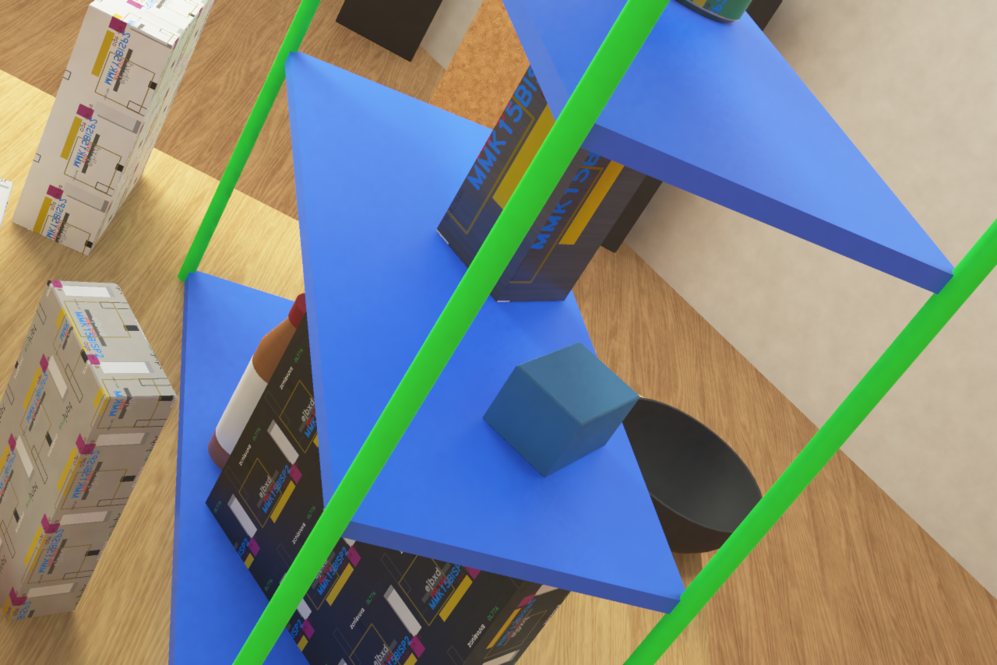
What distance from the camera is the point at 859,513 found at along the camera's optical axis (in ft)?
10.677

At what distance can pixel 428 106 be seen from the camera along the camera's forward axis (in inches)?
37.45

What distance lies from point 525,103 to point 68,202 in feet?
1.329

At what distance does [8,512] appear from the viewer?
2.232 ft

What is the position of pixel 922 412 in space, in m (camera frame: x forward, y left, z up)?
(3.340, -1.142, -0.215)

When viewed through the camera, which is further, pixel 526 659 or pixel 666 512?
pixel 666 512

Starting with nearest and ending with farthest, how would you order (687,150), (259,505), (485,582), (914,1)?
(687,150)
(485,582)
(259,505)
(914,1)

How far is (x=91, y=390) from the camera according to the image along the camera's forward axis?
2.002 feet

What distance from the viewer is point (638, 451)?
1.107 meters

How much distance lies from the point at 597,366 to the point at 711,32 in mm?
186

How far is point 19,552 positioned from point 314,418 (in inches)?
6.92

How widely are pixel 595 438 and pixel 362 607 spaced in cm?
17.2

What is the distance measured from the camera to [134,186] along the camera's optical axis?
1.082 meters

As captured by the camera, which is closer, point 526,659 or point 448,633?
point 448,633

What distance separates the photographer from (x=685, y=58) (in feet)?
1.884

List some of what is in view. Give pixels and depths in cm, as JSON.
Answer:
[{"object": "bowl", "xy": [689, 476], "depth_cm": 111.0}]

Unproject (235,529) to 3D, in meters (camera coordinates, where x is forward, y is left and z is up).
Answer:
(0.788, 0.167, -0.125)

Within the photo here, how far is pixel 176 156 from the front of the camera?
2959 mm
